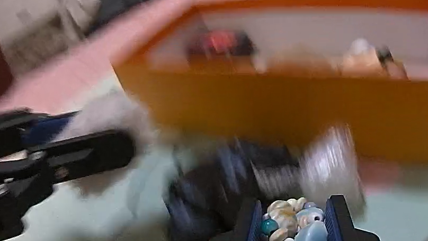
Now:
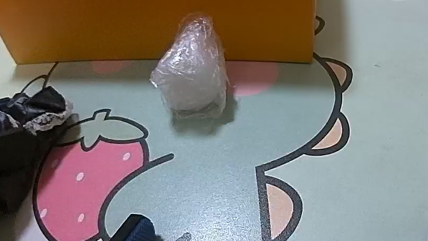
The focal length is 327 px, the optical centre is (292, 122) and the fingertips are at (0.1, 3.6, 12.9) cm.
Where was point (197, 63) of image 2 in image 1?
[340, 175]
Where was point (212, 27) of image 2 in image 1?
[350, 139]
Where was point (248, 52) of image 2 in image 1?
[377, 154]
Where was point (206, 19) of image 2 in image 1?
[345, 130]
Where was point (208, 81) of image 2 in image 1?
[348, 189]
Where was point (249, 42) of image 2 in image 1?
[379, 147]
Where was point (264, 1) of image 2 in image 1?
[397, 119]
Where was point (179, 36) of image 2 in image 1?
[323, 147]
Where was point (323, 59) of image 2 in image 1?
out of view
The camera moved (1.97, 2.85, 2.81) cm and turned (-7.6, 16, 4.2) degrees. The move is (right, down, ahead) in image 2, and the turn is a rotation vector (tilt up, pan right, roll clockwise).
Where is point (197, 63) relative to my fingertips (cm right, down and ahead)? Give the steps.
Same point in image 1: (340, 175)
Lens distortion: small
Corrected for the turn = (340, 175) rotated by (7.6, -16, -4.2) degrees = (250, 131)
Shift in y = 131 - 63 = 68 px
Pixels from centre = 131 - 122 = 9 px
Depth = (focal length · move down - pixels from centre · move ahead) / shift = (327 · 2.85 - 9 · 2.81) / 68 = (931.95 - 25.29) / 68 = 906.66 / 68 = 13.3 cm
Right of the camera ≈ -4.0 cm
Down from the camera ≈ -2.5 cm
Offset = (right, down, depth) - fingertips = (-4.0, -2.5, 13.3) - (0.1, 3.6, 12.9) = (-4.1, -6.1, 0.4) cm
Between the fingers? no
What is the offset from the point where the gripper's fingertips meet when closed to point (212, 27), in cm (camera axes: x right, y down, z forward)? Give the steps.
Same point in image 1: (350, 139)
Lens distortion: too large to triangulate
Depth ≈ 14.8 cm
Right of the camera ≈ -3.8 cm
Down from the camera ≈ -4.5 cm
Offset = (right, down, depth) - fingertips = (-3.8, -4.5, 14.8) - (0.1, 3.6, 12.9) = (-3.9, -8.1, 1.9) cm
Between the fingers? no
